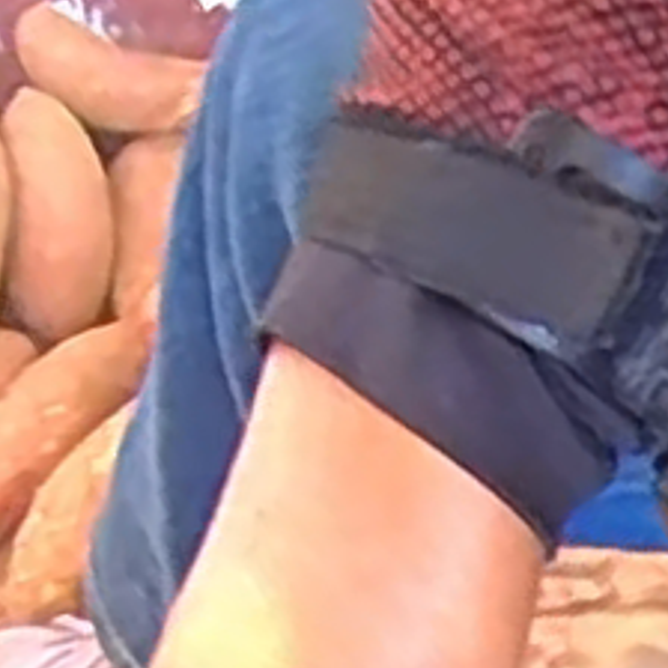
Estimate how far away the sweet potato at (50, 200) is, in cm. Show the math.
Edge pixels: (45, 93), (52, 344)
Actual size ≈ 12.4 cm
Size in pixels = √((52 − 45)² + (344 − 93)²) = 251 px
Focal length ≈ 1870 px
Depth = focal length × actual size ÷ size in pixels = 1870 × 12.4 ÷ 251 = 92.4 cm
